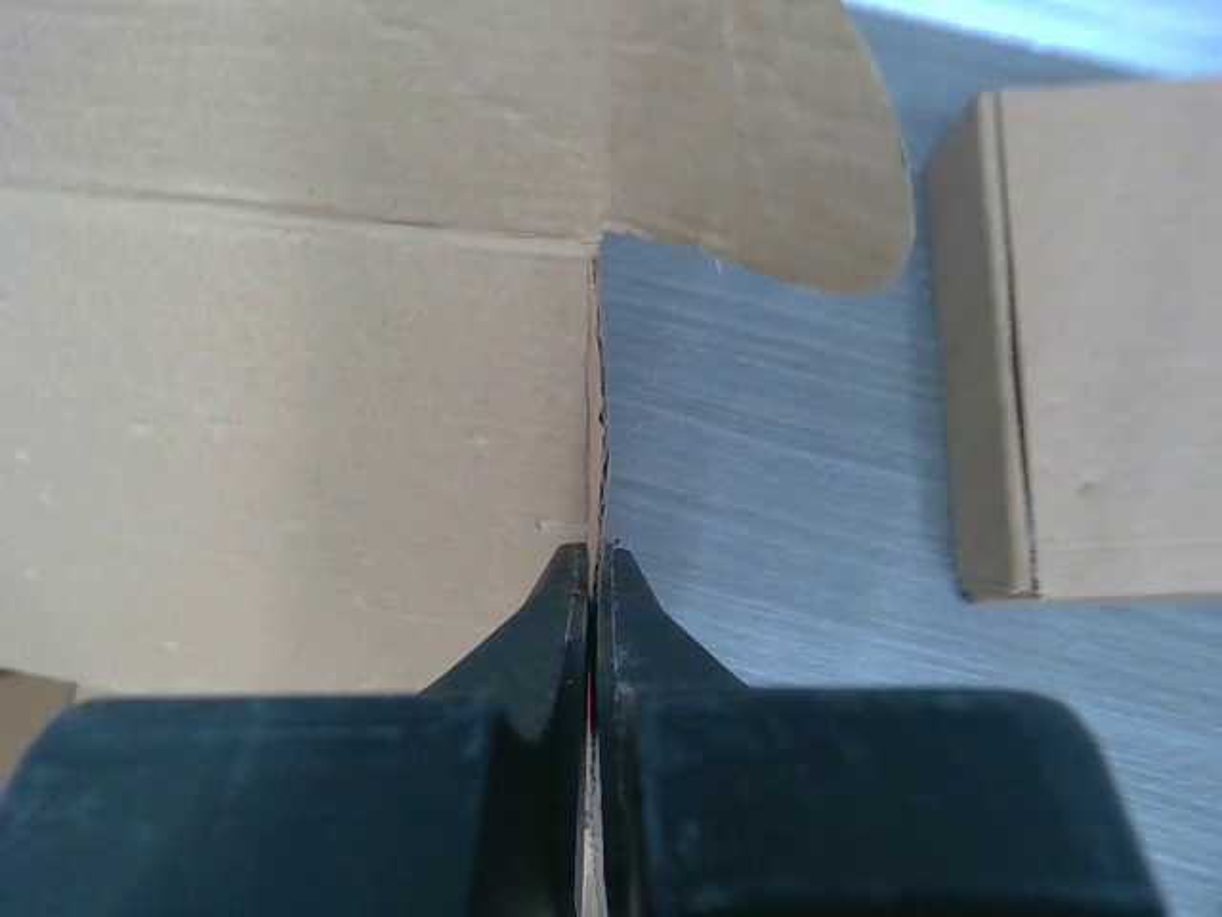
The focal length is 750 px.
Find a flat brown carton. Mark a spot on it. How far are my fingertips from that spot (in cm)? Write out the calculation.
Where the fingertips would meet: pixel (589, 557), depth ~ 14.9 cm
Flat brown carton: pixel (1108, 344), depth ~ 25.9 cm
Forward = object depth - fingertip depth = 25.9 - 14.9 = 11.0 cm
Right of the fingertips ~ 17.9 cm
Down from the fingertips ~ -6.0 cm
Total distance = sqrt(forward**2 + right**2 + down**2) = sqrt(11.0**2 + 17.9**2 + (-6.0)**2) = 21.8 cm
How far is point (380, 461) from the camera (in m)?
0.215
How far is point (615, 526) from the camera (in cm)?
32.8
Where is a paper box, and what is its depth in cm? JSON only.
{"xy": [287, 421], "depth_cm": 21.2}
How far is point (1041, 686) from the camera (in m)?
0.315
